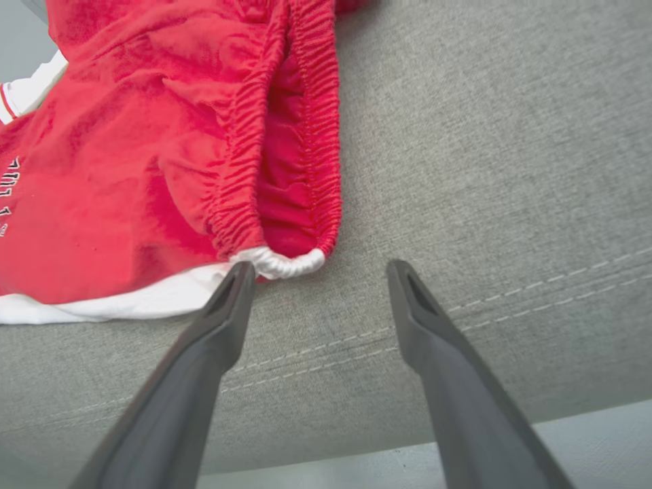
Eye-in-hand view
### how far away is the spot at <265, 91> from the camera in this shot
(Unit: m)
Roughly 0.117m

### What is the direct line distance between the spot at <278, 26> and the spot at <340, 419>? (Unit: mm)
Roughly 145mm

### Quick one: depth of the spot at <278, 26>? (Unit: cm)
Roughly 11.8cm

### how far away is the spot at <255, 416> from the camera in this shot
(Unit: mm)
Roughly 135mm

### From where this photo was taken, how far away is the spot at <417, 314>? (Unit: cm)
Roughly 7.9cm

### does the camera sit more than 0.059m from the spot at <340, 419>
Yes

